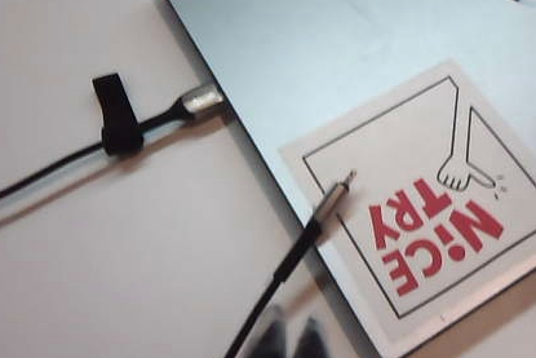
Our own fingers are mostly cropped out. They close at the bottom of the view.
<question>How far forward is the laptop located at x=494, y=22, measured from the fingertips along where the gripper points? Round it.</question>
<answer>20 cm along the approach axis.</answer>
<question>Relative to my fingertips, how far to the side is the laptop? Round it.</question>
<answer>My estimate is 8 cm to the right.</answer>
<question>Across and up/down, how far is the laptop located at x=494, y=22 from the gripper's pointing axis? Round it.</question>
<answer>The gripper should go 8 cm to the right and 2 cm down.</answer>
